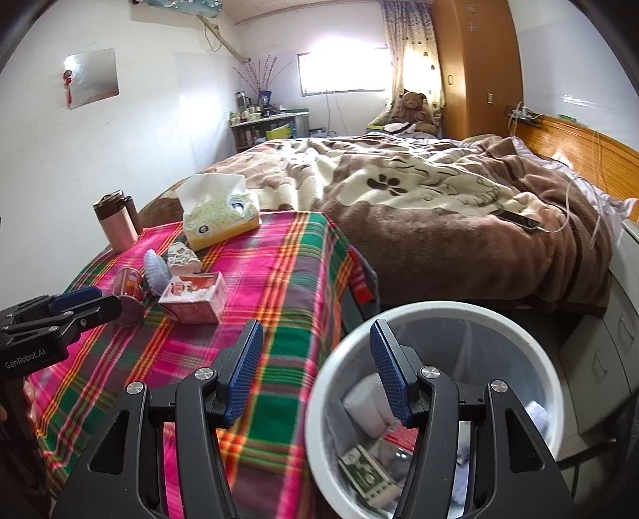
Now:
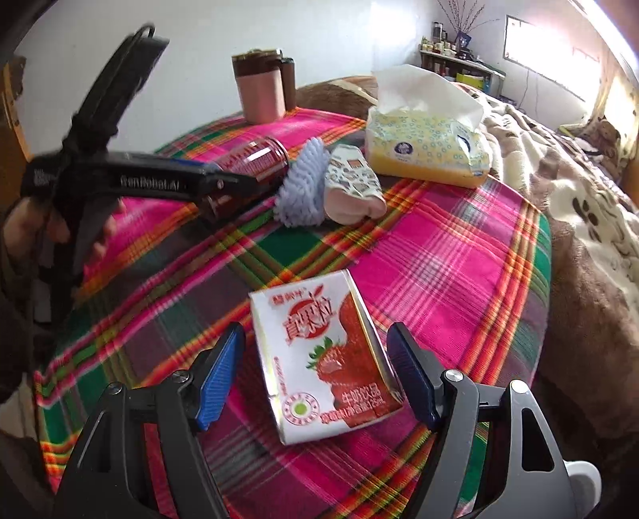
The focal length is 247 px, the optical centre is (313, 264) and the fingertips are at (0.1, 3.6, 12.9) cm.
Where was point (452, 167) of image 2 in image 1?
[233, 224]
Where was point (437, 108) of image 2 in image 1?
[216, 194]
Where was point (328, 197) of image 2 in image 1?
[172, 271]
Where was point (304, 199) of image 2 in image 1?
[162, 276]
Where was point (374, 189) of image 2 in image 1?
[192, 258]
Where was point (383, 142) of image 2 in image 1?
[192, 231]
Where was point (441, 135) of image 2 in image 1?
[221, 210]
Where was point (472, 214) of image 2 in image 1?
[255, 242]
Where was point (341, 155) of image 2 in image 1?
[173, 250]
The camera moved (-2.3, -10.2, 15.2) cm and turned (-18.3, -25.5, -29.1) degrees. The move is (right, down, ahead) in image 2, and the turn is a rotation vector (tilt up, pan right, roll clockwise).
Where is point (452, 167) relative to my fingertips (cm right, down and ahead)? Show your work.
Match in image 1: (233, 224)
Lens distortion: too large to triangulate
Estimated depth ≈ 19.8 cm
Right of the camera ≈ 13.6 cm
Down from the camera ≈ -9.4 cm
Offset = (right, down, depth) - fingertips = (13.6, -9.4, 19.8) - (0.1, 3.6, 12.9) = (13.5, -13.0, 6.9) cm
Between the fingers? no
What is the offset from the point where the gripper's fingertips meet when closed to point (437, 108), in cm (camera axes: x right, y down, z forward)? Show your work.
Match in image 1: (216, 194)
Lens distortion: too large to triangulate
Estimated depth ≈ 20.0 cm
Right of the camera ≈ 13.3 cm
Down from the camera ≈ -16.8 cm
Offset = (right, down, depth) - fingertips = (13.3, -16.8, 20.0) - (0.1, 3.6, 12.9) = (13.2, -20.4, 7.1) cm
Between the fingers? no
